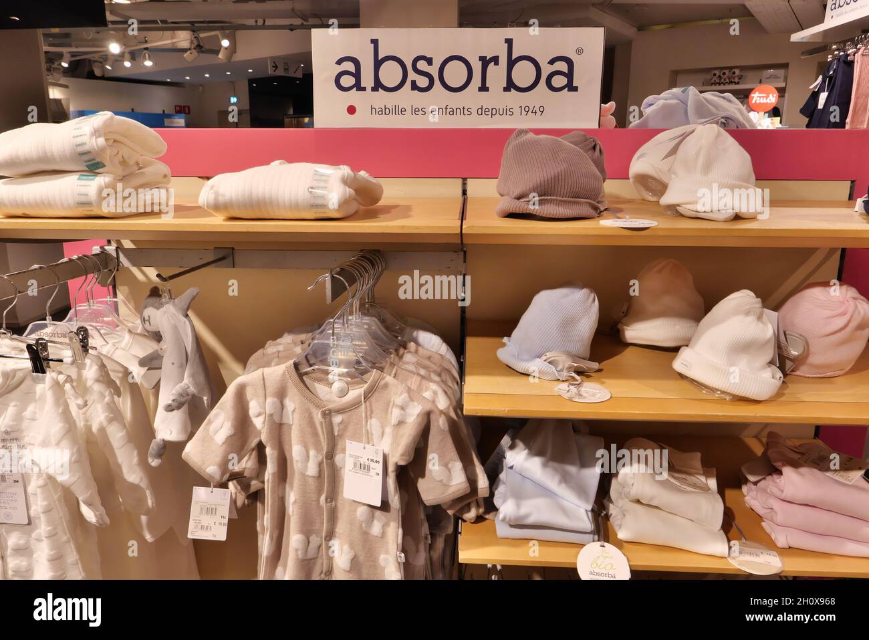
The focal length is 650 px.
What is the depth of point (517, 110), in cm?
96.4
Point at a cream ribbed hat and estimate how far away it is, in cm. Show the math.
Location: (733, 350)
Endpoints: (730, 294), (735, 394)
Size in the image = √((735 − 730)² + (394 − 294)²) = 100 px
Actual size ≈ 12.4 cm
Distance = focal length × actual size ÷ size in the image = 650 × 12.4 ÷ 100 = 80.6 cm
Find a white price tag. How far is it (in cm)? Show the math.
Location: (363, 473)
Endpoints: (359, 443), (367, 503)
Size in the image = √((367 − 359)² + (503 − 443)²) = 61 px
Actual size ≈ 8.0 cm
Distance = focal length × actual size ÷ size in the image = 650 × 8.0 ÷ 61 = 85.2 cm
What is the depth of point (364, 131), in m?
0.98
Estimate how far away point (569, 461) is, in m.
0.89
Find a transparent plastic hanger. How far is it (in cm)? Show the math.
Location: (339, 338)
Endpoints: (321, 275), (349, 374)
Size in the image = √((349 − 321)² + (374 − 275)²) = 103 px
Actual size ≈ 13.6 cm
Distance = focal length × actual size ÷ size in the image = 650 × 13.6 ÷ 103 = 85.8 cm
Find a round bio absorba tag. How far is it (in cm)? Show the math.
Location: (629, 223)
Endpoints: (600, 222), (657, 223)
Size in the image = √((657 − 600)² + (223 − 222)²) = 57 px
Actual size ≈ 6.5 cm
Distance = focal length × actual size ÷ size in the image = 650 × 6.5 ÷ 57 = 74.1 cm
